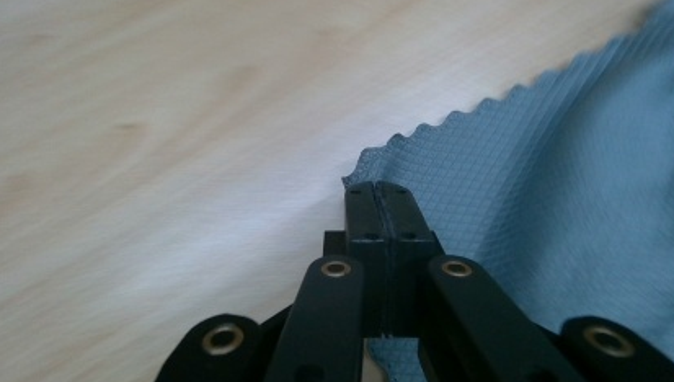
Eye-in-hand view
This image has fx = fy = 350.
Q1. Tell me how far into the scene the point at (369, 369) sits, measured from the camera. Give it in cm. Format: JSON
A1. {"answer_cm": 8.8}

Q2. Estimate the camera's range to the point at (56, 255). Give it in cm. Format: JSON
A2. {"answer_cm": 11.6}

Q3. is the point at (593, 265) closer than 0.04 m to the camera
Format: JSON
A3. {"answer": false}

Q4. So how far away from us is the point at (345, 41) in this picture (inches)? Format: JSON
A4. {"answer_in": 5.7}

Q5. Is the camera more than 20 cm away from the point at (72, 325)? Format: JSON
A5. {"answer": false}

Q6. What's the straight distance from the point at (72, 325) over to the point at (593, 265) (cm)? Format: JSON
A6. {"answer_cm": 15.1}

